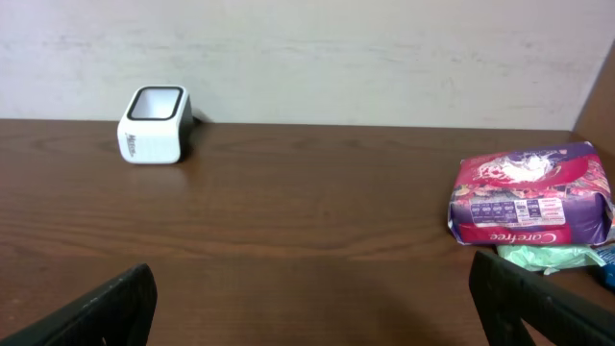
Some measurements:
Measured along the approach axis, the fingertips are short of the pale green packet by 16 cm.
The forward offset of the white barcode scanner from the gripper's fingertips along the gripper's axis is 35 cm.
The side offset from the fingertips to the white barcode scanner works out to 21 cm left.
